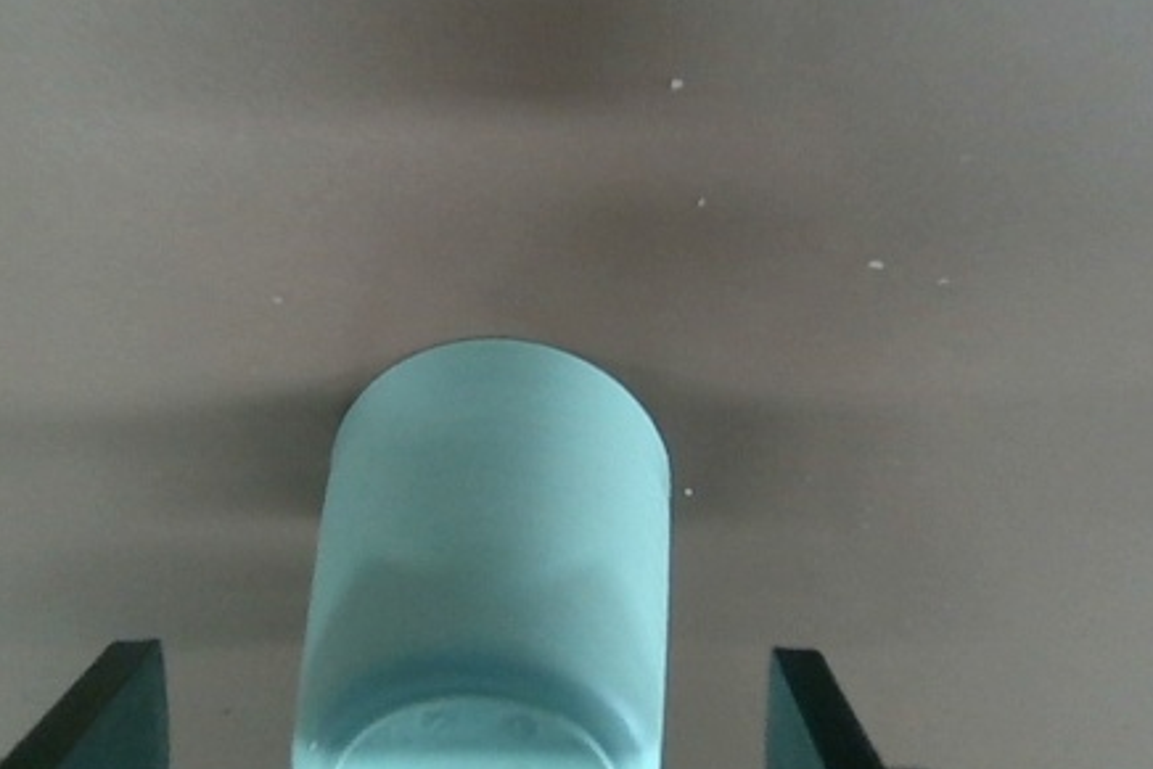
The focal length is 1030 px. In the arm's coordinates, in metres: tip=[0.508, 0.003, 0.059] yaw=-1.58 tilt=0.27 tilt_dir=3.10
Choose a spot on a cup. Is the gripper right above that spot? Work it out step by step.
Cup: at (487, 643)
Where the gripper would land: (478, 672)
Gap right in the picture ≈ 0.003 m
Gap up in the picture ≈ 0.019 m
Picture right, in the arm's axes = (cos(yaw), sin(yaw)) = (cos(-1.58), sin(-1.58)) = (-0.009, -1.000)
Picture up, in the arm's axes = (-sin(yaw), cos(yaw)) = (1.000, -0.009)
Move = gap right · picture right + gap up · picture up = 0.003 · (-0.009, -1.000) + 0.019 · (1.000, -0.009) = (0.019, -0.003) m
Target = tip + move = (0.508, 0.003) + (0.019, -0.003) = (0.527, 0.000) m
Distance to move = √(0.019² + (-0.003)²) = 0.019 m
Lined up (within 0.02 m)? 0.019 < 0.02, so yes
